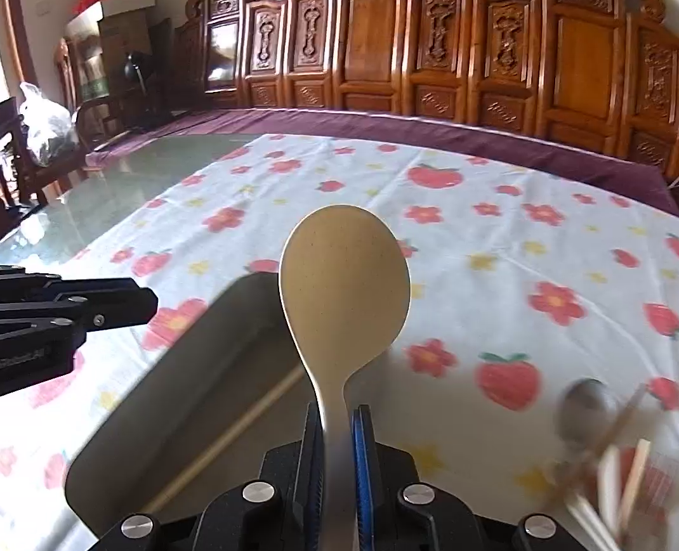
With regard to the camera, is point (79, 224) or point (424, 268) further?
point (79, 224)

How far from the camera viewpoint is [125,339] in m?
0.32

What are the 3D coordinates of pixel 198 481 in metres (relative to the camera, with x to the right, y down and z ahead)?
(-0.088, 0.125, 0.206)

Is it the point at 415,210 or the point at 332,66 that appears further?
the point at 332,66

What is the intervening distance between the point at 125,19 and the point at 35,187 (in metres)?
0.95

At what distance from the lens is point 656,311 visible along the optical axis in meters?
0.29

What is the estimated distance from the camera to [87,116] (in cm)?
134.5

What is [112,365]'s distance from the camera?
0.953 ft

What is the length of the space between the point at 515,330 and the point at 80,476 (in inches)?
12.69

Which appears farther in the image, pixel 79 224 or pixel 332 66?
pixel 332 66

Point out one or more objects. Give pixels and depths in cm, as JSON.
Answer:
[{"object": "tray", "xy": [213, 350], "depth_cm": 26.5}, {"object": "beige rice spoon", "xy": [344, 274], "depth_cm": 13.0}]

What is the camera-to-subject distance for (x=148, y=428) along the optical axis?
215 mm

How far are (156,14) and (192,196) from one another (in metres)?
1.78

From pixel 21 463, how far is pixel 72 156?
5.634 ft

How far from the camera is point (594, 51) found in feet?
2.72

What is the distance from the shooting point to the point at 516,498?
0.601ft

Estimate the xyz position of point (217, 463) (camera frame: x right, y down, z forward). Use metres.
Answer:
(-0.077, 0.116, 0.217)

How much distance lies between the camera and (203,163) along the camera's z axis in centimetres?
66.4
